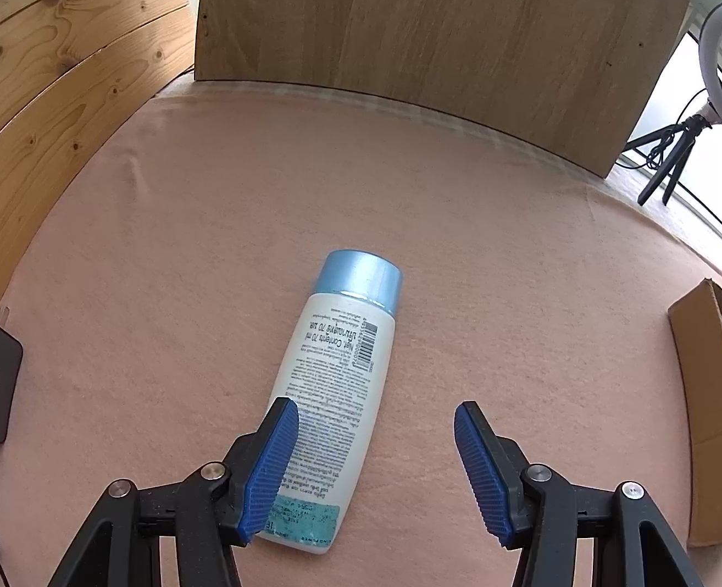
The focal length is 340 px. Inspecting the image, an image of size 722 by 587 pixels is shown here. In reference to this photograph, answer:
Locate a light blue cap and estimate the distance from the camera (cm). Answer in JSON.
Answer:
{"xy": [358, 278], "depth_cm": 16.1}

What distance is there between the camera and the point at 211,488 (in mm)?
65

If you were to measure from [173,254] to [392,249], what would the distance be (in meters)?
0.137

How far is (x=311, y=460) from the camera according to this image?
0.119 m

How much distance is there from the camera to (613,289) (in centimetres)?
24.0

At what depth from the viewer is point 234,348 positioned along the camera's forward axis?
0.530 feet

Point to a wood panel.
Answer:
(429, 18)

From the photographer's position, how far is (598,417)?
0.569 ft

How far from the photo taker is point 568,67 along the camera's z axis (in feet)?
0.870

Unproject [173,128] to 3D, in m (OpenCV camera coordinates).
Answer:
(-0.172, -0.153, 0.250)

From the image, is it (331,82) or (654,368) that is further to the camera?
(331,82)

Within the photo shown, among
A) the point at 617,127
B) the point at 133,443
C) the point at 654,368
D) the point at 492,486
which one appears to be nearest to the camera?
the point at 492,486

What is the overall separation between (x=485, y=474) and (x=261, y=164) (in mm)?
242

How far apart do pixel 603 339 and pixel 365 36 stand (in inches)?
14.11

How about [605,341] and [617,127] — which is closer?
[605,341]

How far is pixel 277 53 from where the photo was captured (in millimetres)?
292

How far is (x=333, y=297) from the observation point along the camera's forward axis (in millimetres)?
155

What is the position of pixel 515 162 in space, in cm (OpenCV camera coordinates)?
(15.7, -13.7, 30.6)

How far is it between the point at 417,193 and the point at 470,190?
5.0 centimetres
